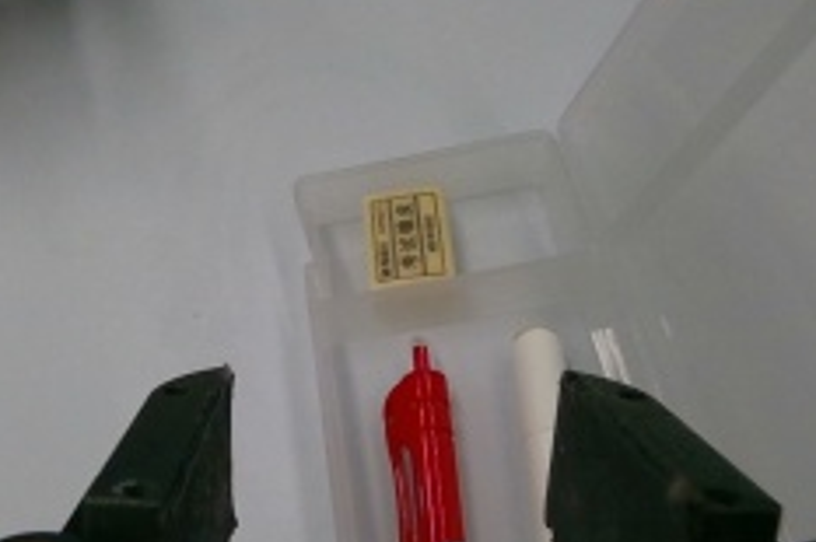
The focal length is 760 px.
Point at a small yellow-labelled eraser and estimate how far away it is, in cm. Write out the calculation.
Location: (408, 236)
Edge pixels: (371, 242), (451, 232)
Span in pixels = sqrt((451 - 371)^2 + (242 - 232)^2) = 81 px
True span ≈ 2.1 cm
Distance = focal length * true span / span in pixels = 760 * 2.1 / 81 = 19.7 cm
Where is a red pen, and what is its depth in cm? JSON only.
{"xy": [429, 529], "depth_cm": 16.6}
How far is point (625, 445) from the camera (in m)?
0.081
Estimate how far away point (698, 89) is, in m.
0.154
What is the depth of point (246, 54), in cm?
27.0
